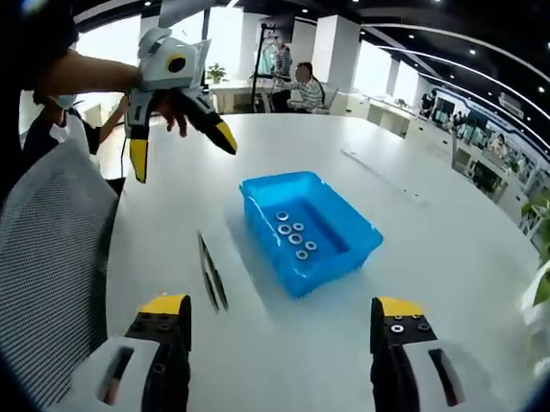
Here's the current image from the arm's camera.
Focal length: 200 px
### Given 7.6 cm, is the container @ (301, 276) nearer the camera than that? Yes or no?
No.

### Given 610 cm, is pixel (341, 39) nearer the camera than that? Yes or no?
Yes.

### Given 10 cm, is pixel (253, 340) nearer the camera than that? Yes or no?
No.

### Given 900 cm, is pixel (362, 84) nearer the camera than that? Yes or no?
Yes.

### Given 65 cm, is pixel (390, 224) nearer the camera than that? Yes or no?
Yes.

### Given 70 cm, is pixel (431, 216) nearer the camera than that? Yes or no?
Yes.

